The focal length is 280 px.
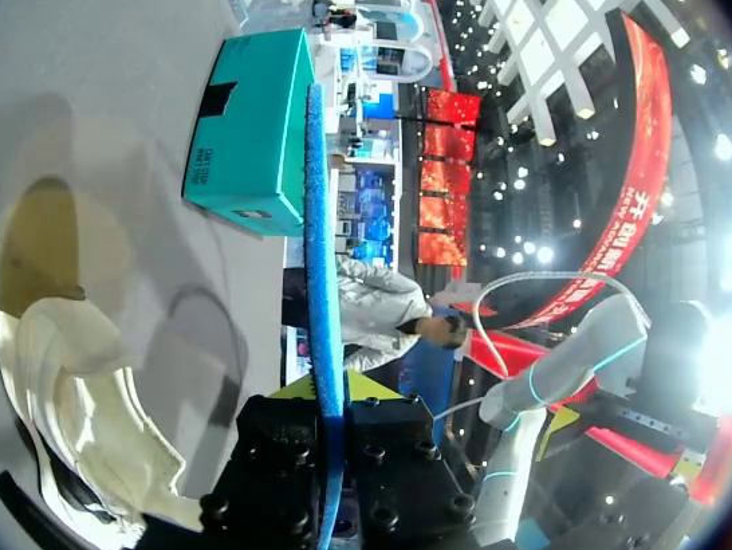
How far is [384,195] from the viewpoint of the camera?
6174 millimetres

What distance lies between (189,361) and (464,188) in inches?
257.56

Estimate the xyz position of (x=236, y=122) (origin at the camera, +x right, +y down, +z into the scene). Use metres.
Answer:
(-0.170, -0.203, 0.311)

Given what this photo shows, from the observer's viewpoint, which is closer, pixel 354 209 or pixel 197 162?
pixel 197 162

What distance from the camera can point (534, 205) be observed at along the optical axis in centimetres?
440.0

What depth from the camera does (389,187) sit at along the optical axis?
6161 millimetres

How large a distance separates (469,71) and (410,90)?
167.2 centimetres

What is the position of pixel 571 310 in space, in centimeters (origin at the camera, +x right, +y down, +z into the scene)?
(323.1, 57.2, 356.6)

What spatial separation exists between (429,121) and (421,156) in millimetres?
886

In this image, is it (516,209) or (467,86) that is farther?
(467,86)

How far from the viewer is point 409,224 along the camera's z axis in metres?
6.21

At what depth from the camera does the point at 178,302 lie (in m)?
0.32

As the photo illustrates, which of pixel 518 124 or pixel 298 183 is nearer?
pixel 298 183

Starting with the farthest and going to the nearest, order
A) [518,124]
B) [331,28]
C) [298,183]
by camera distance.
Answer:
[518,124]
[331,28]
[298,183]

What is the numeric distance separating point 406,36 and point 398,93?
2.10 m

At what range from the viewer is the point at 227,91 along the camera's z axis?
31.0cm

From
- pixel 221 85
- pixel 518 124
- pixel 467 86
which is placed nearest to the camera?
pixel 221 85

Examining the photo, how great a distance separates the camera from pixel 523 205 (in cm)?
468.6

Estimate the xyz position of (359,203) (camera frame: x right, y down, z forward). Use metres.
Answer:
(-0.127, -1.595, 6.189)

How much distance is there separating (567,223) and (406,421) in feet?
15.89

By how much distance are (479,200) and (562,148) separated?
8.546ft

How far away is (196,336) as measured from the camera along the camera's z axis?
0.37 metres

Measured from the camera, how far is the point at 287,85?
0.31 metres
